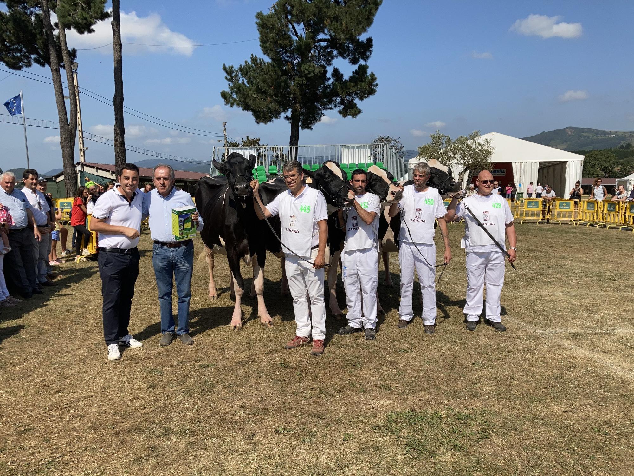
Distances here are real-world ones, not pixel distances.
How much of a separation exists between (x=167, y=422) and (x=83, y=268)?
25.9 feet

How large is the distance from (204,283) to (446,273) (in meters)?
5.13

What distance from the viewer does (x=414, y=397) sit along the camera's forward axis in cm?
390

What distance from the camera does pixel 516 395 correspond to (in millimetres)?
3887

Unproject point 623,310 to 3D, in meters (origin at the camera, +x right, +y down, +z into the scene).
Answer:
(4.59, 1.09, 6.29)

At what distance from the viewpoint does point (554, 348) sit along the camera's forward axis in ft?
16.2

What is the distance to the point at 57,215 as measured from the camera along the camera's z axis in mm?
10500

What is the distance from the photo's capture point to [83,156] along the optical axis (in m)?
30.5

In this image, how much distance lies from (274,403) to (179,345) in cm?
190

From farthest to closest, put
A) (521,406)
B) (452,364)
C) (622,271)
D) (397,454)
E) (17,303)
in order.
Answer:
(622,271) > (17,303) > (452,364) > (521,406) > (397,454)

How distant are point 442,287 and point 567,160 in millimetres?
35913

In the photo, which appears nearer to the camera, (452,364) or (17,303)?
(452,364)

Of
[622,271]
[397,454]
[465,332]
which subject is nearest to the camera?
[397,454]

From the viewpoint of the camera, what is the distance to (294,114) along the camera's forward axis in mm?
22281

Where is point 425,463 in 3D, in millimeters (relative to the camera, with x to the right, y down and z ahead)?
(772, 1595, 2975)

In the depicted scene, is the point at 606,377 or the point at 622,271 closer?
the point at 606,377

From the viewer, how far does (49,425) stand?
3.47 metres

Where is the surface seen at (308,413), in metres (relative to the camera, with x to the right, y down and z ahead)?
(-0.07, 1.52, 3.65)

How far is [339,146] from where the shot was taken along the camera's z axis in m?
19.3

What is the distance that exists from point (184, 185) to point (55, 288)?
42.0 meters

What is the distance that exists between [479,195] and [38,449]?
5.39 metres

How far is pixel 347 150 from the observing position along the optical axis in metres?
18.9

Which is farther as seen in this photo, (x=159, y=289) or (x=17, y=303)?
(x=17, y=303)
